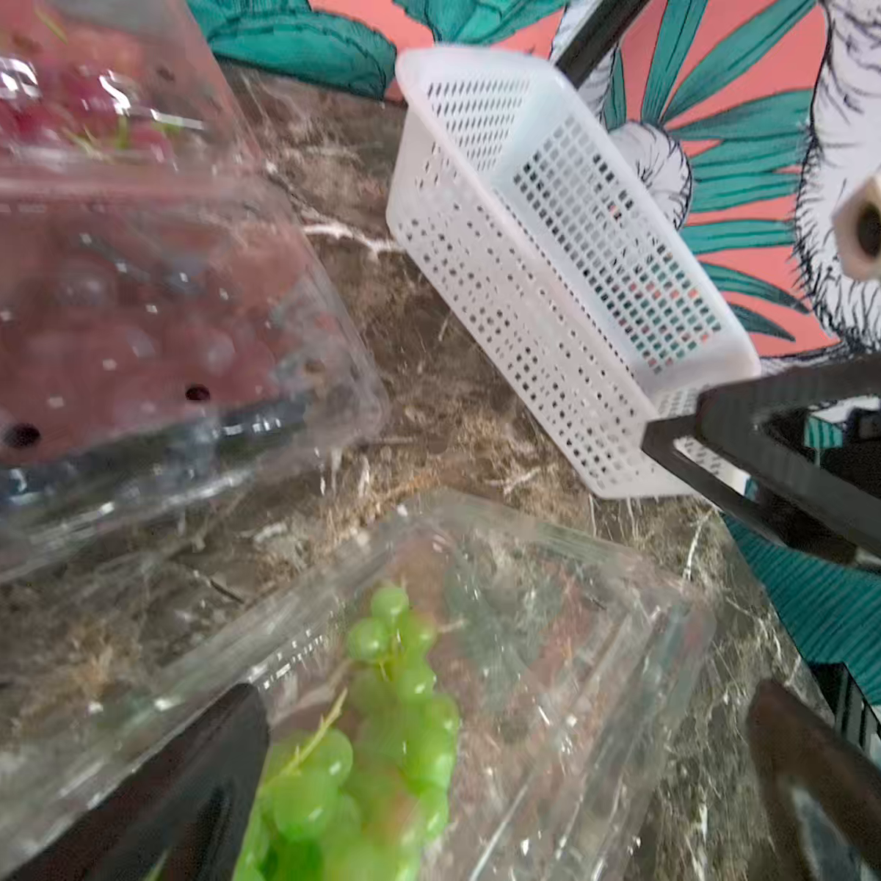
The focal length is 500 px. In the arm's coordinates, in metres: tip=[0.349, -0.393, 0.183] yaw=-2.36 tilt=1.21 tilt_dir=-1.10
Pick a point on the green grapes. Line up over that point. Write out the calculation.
Green grapes: at (374, 747)
Where the gripper would land: (292, 753)
Offset right in the picture ≈ 0.037 m
Offset up in the picture ≈ 0.004 m
Picture right, in the arm's axes = (cos(yaw), sin(yaw)) = (cos(-2.36), sin(-2.36)) = (-0.710, -0.704)
Picture up, in the arm's axes = (-sin(yaw), cos(yaw)) = (0.704, -0.710)
Move = offset right * picture right + offset up * picture up = 0.037 * (-0.710, -0.704) + 0.004 * (0.704, -0.710) = (-0.023, -0.029) m
Target = tip + move = (0.349, -0.393) + (-0.023, -0.029) = (0.326, -0.422) m
Distance to move = sqrt((-0.023)^2 + (-0.029)^2) = 0.037 m
Lined up already (within 0.02 m)? 0.037 >= 0.02, so no
